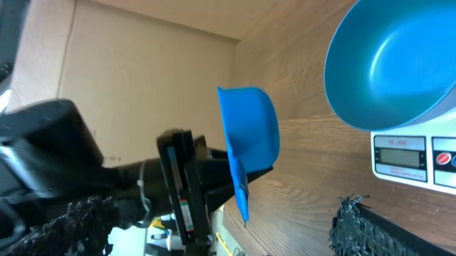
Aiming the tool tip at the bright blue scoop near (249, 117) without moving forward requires 1.9 cm to the right and 0.0 cm up.
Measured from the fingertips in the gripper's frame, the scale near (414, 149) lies 23.3 cm to the right, 7.3 cm down and 17.8 cm forward.
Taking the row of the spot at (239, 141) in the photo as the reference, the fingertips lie below it.
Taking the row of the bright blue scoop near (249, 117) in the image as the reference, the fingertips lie below it.
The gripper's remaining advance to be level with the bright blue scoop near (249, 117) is 10.2 cm.
